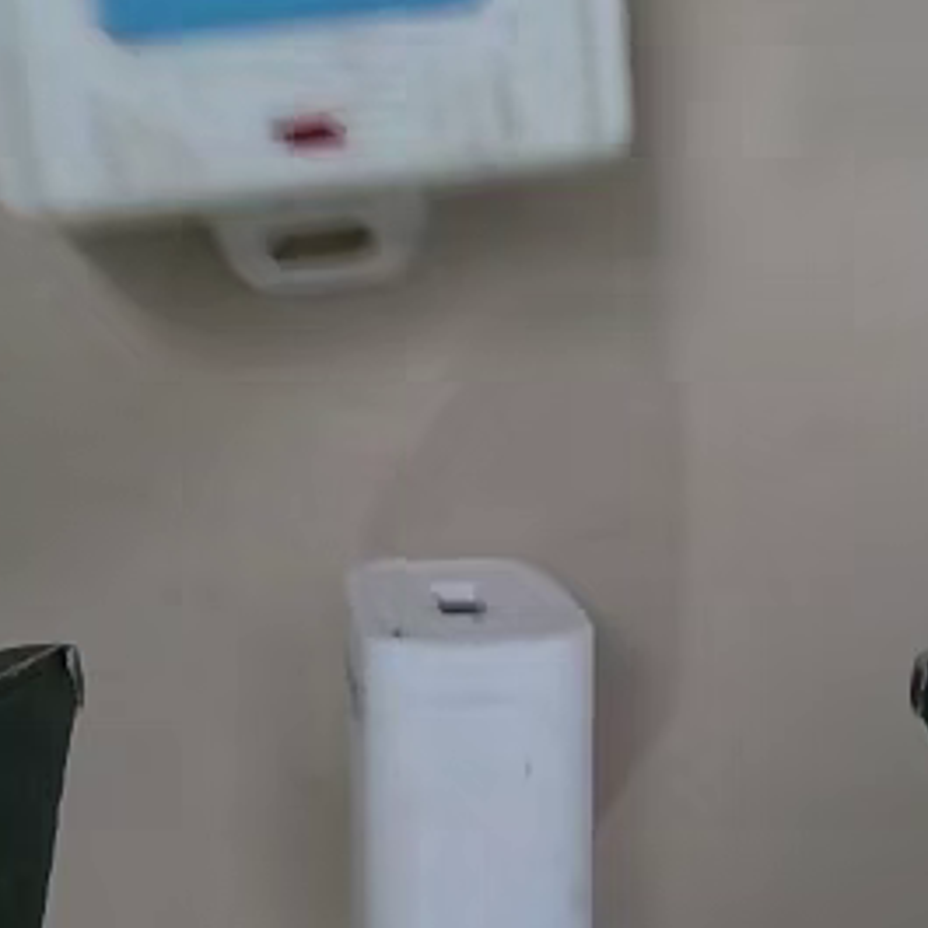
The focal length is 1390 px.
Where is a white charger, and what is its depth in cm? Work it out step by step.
Location: (474, 824)
Edges: (360, 848), (591, 840)
Size in the image = sqrt((591 - 360)^2 + (848 - 840)^2) = 231 px
True size: about 2.3 cm
Distance from the camera = focal length * true size / size in the image = 1390 * 2.3 / 231 = 13.8 cm
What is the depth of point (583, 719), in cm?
13.4
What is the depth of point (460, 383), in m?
0.16
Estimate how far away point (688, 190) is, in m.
0.16
